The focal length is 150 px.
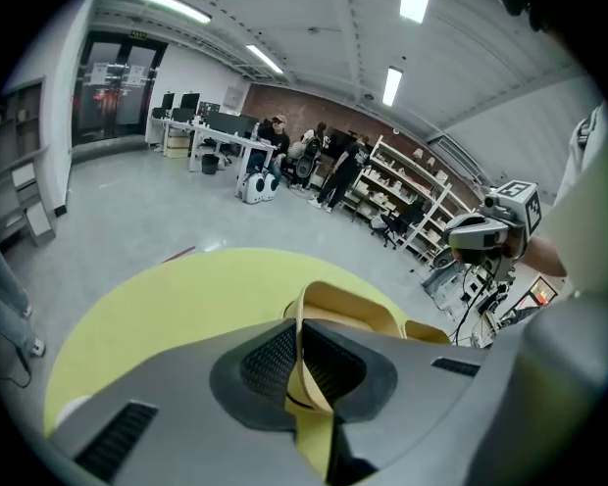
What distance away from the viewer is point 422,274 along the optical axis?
2567 millimetres

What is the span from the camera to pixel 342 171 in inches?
93.29

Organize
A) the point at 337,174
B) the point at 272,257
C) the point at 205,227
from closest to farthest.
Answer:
1. the point at 272,257
2. the point at 205,227
3. the point at 337,174

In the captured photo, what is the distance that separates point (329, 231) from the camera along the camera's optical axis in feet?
7.300

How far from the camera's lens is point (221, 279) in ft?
0.642

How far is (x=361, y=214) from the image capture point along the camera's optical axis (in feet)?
12.337

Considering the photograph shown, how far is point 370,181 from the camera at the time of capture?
3394 millimetres

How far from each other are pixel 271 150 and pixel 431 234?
413.3 cm

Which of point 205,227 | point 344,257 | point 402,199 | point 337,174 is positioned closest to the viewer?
point 205,227

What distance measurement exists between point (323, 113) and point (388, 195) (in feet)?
9.399

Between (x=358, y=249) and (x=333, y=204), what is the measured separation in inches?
43.74

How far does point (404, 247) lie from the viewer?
3217 millimetres

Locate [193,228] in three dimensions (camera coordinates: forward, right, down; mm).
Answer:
(1136, -985, -133)

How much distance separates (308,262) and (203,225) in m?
1.322

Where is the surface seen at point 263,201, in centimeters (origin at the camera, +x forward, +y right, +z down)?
(209.3, -59.8, -61.8)

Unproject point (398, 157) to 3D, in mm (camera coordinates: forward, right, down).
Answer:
(2896, 2246, -2053)

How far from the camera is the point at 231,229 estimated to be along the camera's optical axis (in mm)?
1345

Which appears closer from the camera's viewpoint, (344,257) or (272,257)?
(272,257)

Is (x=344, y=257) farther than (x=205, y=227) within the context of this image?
Yes

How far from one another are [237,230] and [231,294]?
131.8 centimetres

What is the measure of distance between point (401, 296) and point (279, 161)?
100.19 inches

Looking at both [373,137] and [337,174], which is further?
[373,137]

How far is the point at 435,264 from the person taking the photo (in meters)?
1.901
